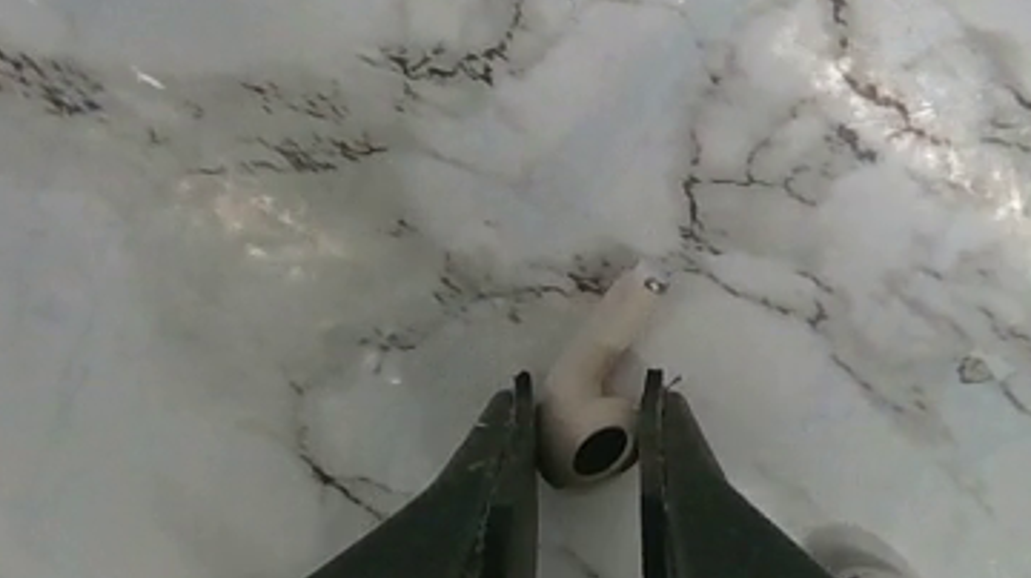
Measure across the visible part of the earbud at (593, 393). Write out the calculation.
Real size ≈ 2.7 cm
Edges: (576, 486), (614, 283)
Size in the image = √((614 - 576)² + (486 - 283)²) = 207 px
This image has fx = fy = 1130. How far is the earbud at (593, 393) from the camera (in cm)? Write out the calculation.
Distance from the camera = focal length × real size / size in the image = 1130 × 2.7 / 207 = 14.7 cm
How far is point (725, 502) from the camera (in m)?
0.105
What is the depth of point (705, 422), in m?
0.158
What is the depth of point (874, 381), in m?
0.158
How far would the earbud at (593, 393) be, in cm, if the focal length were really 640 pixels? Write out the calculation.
Distance from the camera = focal length × real size / size in the image = 640 × 2.7 / 207 = 8.3 cm
